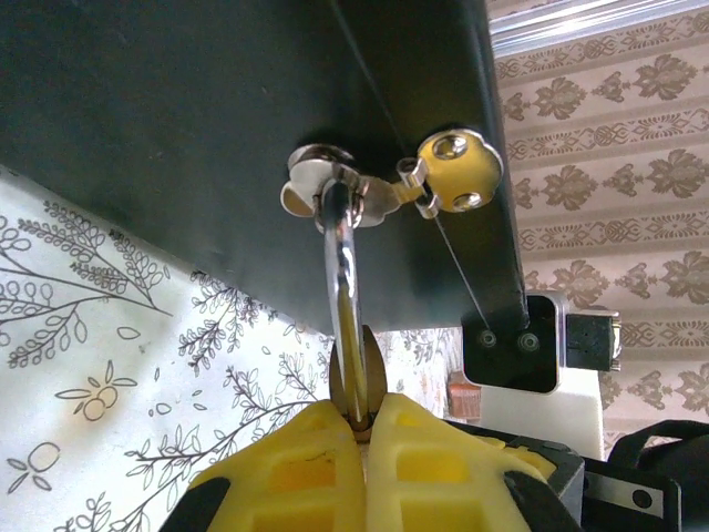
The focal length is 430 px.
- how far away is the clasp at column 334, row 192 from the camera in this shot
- about 7.4 cm
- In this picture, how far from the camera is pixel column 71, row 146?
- about 7.5 cm
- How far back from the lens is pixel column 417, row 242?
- about 10.4 cm
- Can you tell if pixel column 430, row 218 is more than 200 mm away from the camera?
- no
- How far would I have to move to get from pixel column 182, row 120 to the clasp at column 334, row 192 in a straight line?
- about 2.6 cm
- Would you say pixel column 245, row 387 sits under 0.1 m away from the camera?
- no
